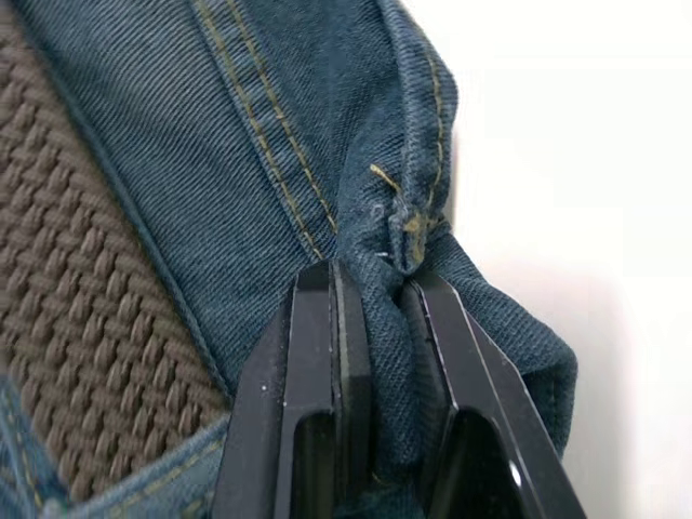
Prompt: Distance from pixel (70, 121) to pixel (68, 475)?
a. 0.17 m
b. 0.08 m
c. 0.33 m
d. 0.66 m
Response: b

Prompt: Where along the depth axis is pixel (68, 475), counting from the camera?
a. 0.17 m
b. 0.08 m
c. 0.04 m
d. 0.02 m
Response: b

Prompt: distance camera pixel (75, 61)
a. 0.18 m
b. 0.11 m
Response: b

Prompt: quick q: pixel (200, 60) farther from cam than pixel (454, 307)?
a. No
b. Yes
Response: b

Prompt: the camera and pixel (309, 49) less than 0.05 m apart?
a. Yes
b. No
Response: b

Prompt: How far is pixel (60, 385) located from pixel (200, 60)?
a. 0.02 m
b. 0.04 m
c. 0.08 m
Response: c

